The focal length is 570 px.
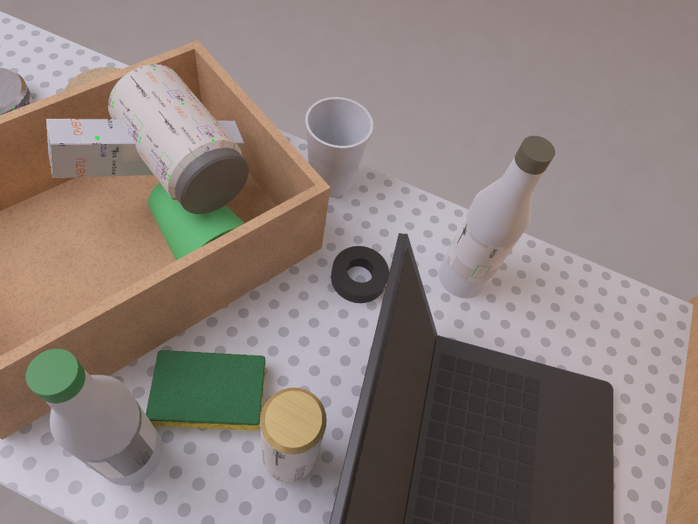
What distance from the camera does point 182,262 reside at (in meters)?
0.528

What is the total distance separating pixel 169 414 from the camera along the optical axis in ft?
1.799

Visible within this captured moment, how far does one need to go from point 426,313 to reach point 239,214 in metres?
0.269

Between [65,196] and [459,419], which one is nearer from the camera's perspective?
[459,419]

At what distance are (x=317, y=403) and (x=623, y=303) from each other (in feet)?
1.447

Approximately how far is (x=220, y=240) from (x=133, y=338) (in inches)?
5.17

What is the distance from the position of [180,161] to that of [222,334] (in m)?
0.195

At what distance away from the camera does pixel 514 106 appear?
194.9 centimetres

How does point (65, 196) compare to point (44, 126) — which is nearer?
point (44, 126)

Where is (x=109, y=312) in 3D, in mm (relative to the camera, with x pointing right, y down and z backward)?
(-209, 44, -500)

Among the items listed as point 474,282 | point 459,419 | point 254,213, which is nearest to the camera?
point 459,419

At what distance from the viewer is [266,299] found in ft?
2.135

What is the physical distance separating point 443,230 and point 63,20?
5.778 ft

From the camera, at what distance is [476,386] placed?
614mm

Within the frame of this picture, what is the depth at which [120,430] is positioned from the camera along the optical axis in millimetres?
426

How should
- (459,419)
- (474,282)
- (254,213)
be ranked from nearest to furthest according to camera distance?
1. (459,419)
2. (474,282)
3. (254,213)

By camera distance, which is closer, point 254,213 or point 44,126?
point 44,126

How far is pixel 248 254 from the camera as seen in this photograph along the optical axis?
0.585 m

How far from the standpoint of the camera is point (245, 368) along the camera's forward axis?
58.0 centimetres

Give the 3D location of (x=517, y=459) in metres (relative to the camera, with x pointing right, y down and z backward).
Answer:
(0.171, 0.200, -0.580)

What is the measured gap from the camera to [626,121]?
1974 millimetres

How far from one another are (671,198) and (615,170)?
0.190 meters

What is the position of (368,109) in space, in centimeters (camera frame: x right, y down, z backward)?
(6.4, -49.4, -186.0)
